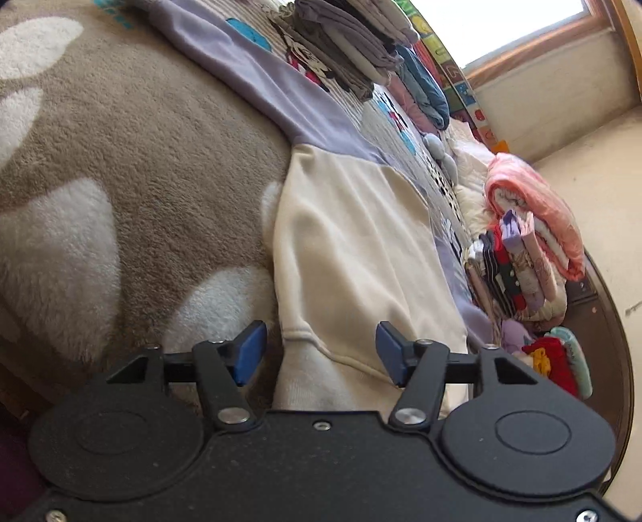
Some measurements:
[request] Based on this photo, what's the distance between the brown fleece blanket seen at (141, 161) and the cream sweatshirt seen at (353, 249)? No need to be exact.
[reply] 7 inches or so.
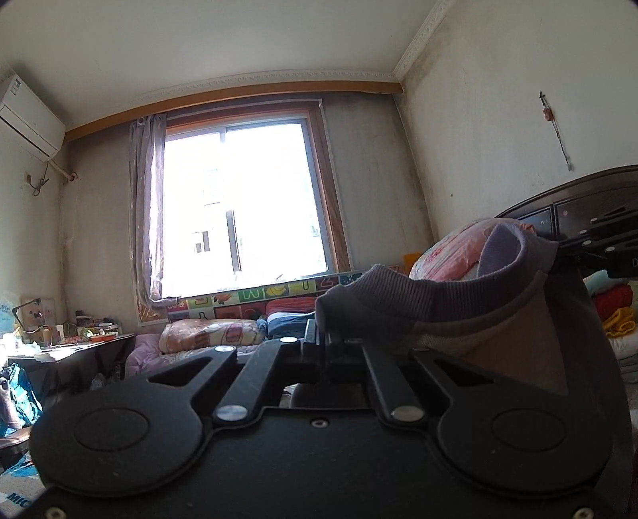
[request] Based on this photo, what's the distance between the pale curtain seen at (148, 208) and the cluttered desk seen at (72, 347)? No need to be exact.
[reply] 41 inches or so.
